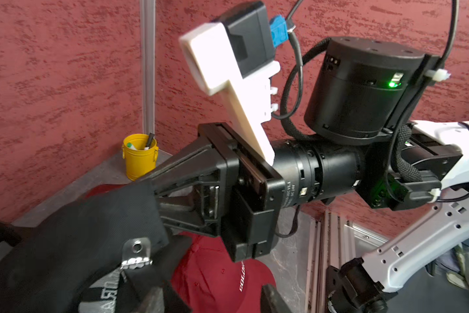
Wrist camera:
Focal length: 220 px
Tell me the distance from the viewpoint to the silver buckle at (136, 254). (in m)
0.137 metres

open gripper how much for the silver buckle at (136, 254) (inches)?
0.7 inches

